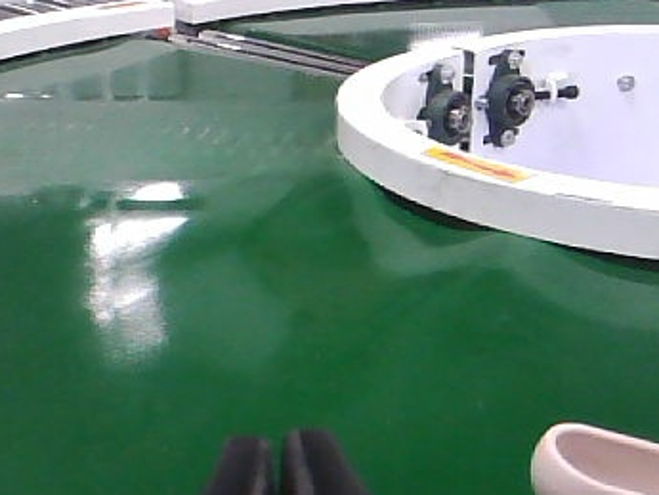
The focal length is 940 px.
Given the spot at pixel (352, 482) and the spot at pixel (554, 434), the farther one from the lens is the spot at pixel (554, 434).
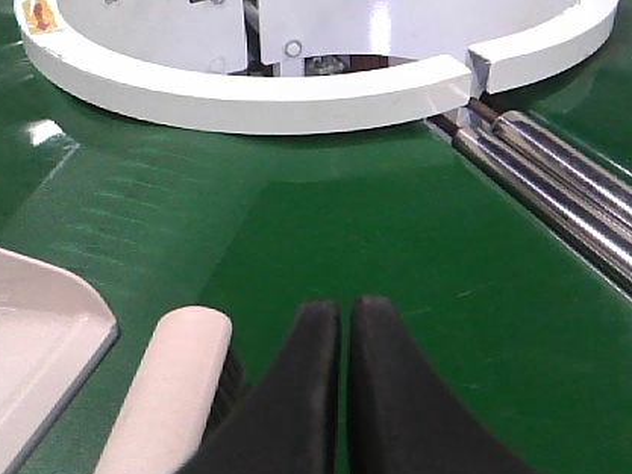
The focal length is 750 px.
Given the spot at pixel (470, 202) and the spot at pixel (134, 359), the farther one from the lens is the spot at pixel (470, 202).
